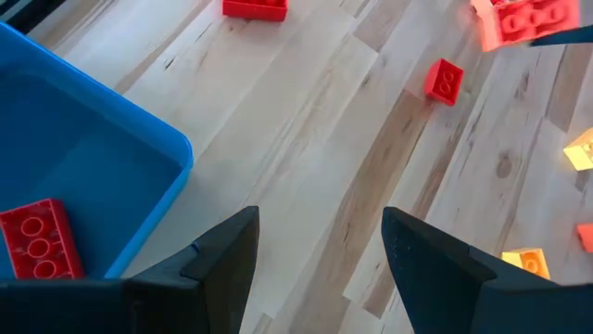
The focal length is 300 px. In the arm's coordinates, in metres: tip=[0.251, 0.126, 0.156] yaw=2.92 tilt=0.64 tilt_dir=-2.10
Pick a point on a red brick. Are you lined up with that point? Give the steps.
Red brick: at (34, 242)
Where the gripper would land if lowered vertically: (268, 237)
Error right in the picture ≈ -0.171 m
Error up in the picture ≈ -0.006 m
Picture right, in the arm's axes = (cos(yaw), sin(yaw)) = (cos(2.92), sin(2.92)) = (-0.976, 0.220)
Picture up, in the arm's axes = (-sin(yaw), cos(yaw)) = (-0.220, -0.976)
Move = error right × picture right + error up × picture up = -0.171 × (-0.976, 0.220) + (-0.006) × (-0.220, -0.976) = (0.168, -0.032) m
Target = tip + move = (0.251, 0.126) + (0.168, -0.032) = (0.419, 0.094) m
Distance to move = √(0.168² + (-0.032)²) = 0.171 m
Lined up (within 0.02 m)? 0.171 ≥ 0.02, so no
